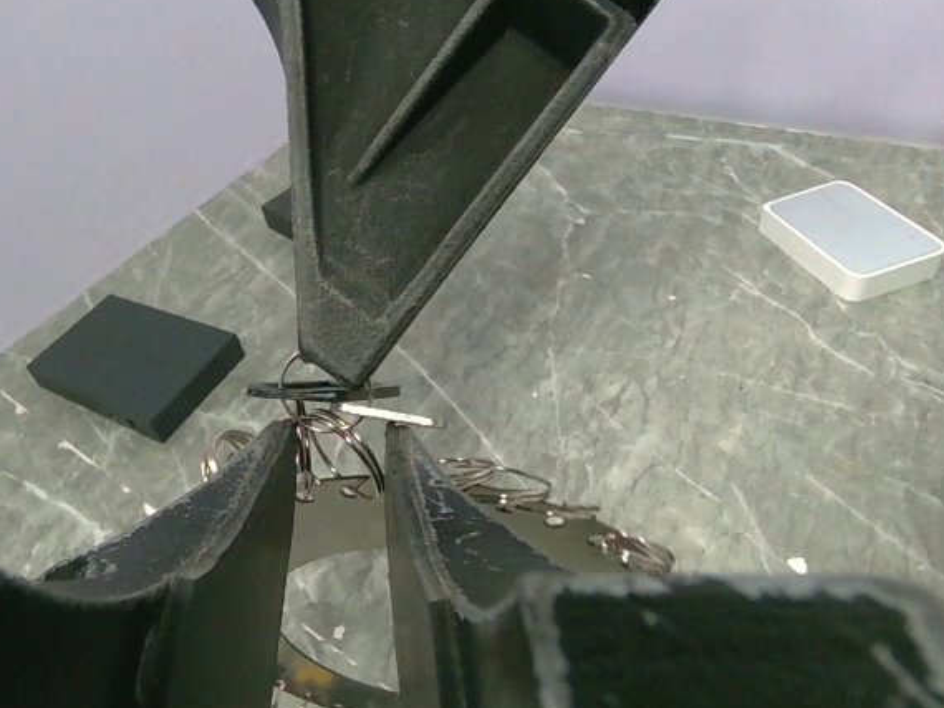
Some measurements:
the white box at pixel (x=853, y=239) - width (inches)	4
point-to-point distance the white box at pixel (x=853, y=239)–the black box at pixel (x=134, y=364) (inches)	21
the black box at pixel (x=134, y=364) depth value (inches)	22
